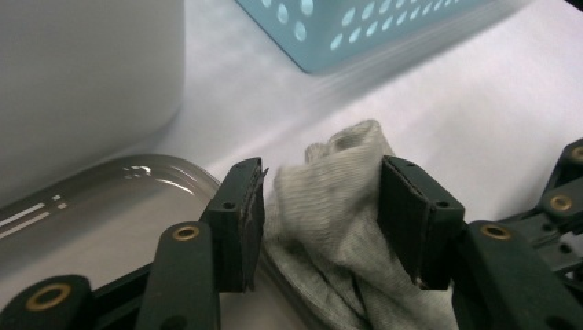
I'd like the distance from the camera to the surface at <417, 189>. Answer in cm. 7.6 cm
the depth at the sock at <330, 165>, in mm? 87 mm
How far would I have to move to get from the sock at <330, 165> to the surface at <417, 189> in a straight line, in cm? 2.4 cm
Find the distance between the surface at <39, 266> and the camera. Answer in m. 0.097 m
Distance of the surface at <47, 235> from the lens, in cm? 10.1 cm
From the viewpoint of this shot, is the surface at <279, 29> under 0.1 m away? no
